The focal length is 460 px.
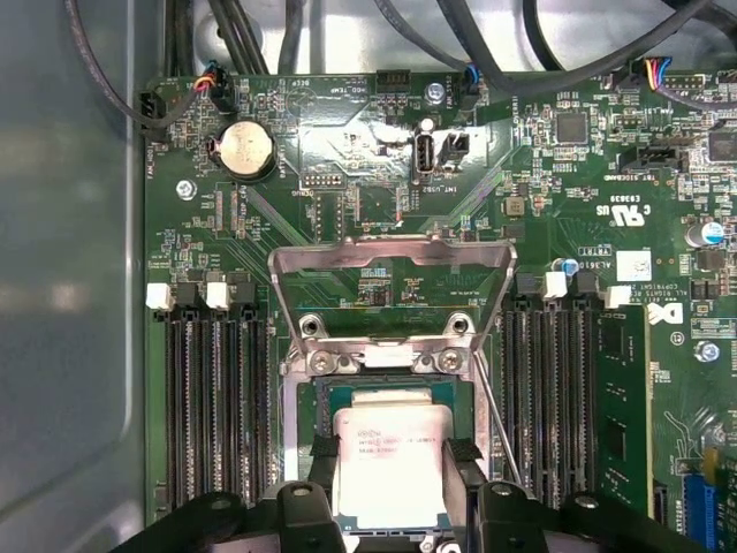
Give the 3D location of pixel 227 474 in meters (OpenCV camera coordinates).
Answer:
(-0.053, 0.072, 0.171)

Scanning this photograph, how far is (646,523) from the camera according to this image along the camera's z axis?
0.095 meters

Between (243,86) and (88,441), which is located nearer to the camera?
(88,441)

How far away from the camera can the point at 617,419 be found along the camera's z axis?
0.153m

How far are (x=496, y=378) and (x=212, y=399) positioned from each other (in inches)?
4.23

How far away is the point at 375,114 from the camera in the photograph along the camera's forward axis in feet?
0.575

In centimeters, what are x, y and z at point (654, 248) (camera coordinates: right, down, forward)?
(11.0, -1.3, 17.4)

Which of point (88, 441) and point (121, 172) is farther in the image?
point (121, 172)

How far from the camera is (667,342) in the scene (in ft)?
0.567

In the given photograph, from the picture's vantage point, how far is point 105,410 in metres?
0.152

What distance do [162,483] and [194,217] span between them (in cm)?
10.2

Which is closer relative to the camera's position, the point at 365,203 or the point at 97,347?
the point at 97,347

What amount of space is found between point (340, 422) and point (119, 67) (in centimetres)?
15.0

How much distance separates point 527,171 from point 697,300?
0.081 meters

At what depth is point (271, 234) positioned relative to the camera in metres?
0.174

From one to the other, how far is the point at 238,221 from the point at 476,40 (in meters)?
0.103

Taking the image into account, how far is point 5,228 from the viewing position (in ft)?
0.366

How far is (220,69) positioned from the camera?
161mm

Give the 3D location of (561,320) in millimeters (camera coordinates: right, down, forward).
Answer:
(72, 14, 169)

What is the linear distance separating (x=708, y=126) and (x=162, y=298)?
21.4 centimetres

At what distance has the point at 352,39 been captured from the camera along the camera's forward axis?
0.190 m
